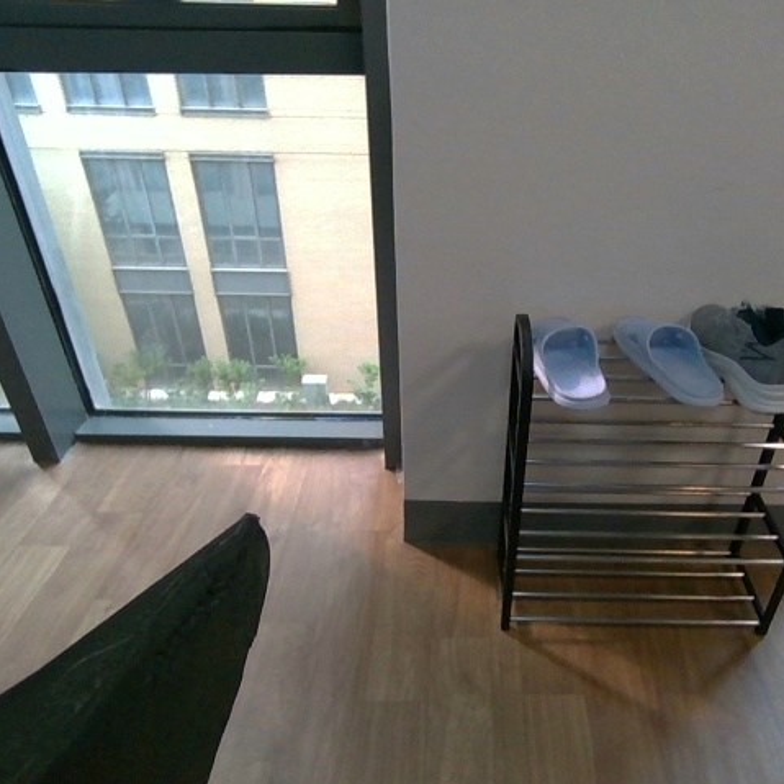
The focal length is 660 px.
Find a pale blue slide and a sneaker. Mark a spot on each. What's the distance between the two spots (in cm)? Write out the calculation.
Pale blue slide: at (663, 351), depth ≈ 89.0 cm
Sneaker: at (752, 351), depth ≈ 83.4 cm
Offset across the image ≈ 9.7 cm
Depth offset = 89.0 - 83.4 = 5.6 cm
Straight-line distance = sqrt(offset across the image^2 + depth offset^2) = sqrt(9.7^2 + 5.6^2) = 11.2 cm
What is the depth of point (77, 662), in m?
0.068
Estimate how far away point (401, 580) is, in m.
1.192
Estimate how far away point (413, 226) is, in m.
0.919
